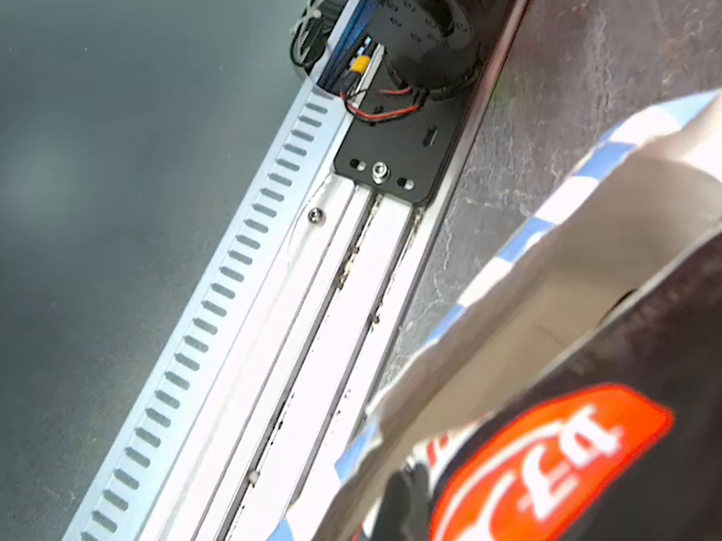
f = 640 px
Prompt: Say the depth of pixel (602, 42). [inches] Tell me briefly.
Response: Pixel (602, 42) is at a depth of 16.5 inches.

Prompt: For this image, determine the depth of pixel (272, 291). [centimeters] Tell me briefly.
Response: Relative to the camera, pixel (272, 291) sits at a depth of 42.3 centimeters.

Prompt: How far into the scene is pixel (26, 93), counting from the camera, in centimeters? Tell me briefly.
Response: Pixel (26, 93) has a depth from the camera of 50.1 centimeters.

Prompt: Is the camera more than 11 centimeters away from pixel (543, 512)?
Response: nope

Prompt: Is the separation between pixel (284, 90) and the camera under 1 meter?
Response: yep

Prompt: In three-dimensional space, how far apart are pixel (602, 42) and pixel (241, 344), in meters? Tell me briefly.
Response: The 3D distance between pixel (602, 42) and pixel (241, 344) comes to 0.305 meters.

